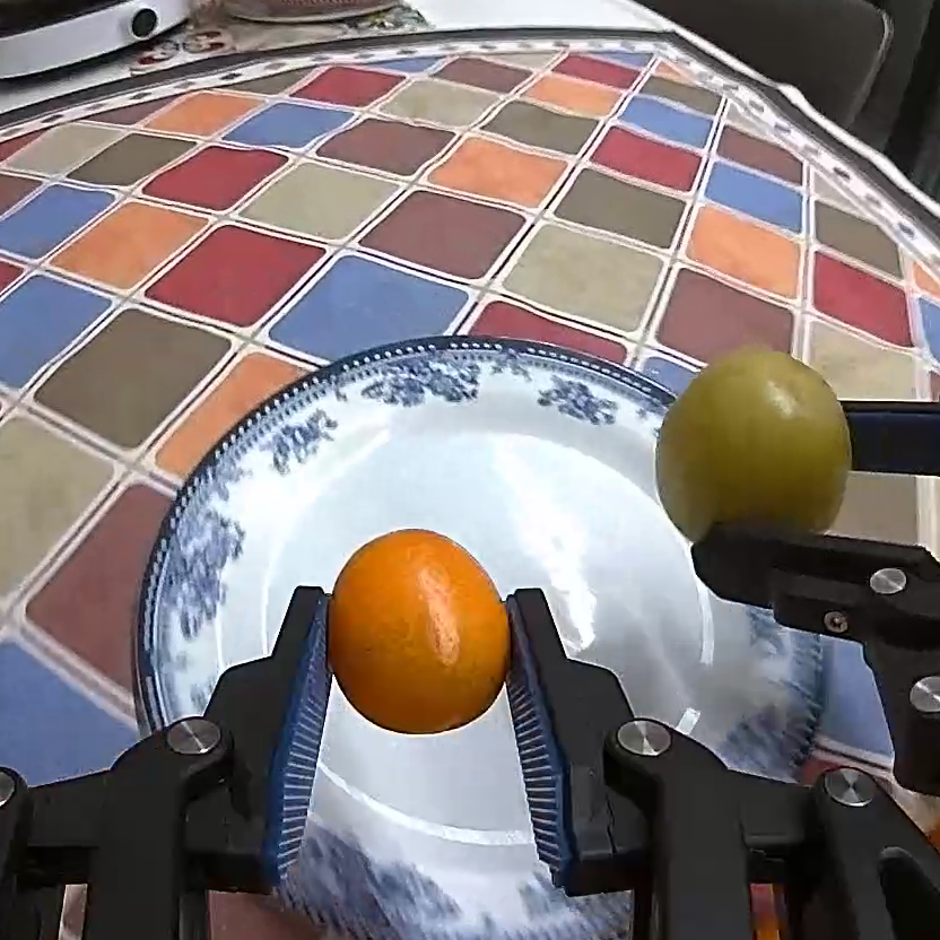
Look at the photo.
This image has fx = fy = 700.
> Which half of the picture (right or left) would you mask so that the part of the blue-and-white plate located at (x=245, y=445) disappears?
Left
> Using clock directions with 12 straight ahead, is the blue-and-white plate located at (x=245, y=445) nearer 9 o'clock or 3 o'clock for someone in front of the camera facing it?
3 o'clock
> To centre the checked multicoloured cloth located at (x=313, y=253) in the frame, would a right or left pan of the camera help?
Left
